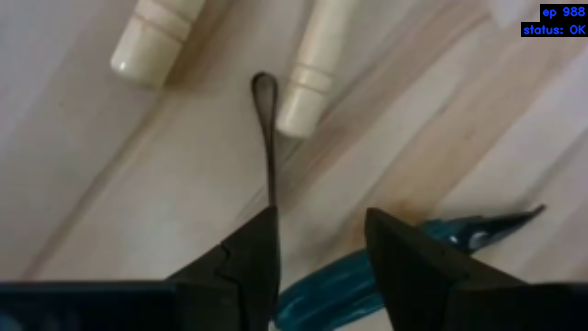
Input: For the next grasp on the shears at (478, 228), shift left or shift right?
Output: right
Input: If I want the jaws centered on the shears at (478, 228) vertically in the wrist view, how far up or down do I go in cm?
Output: down: 3.1 cm
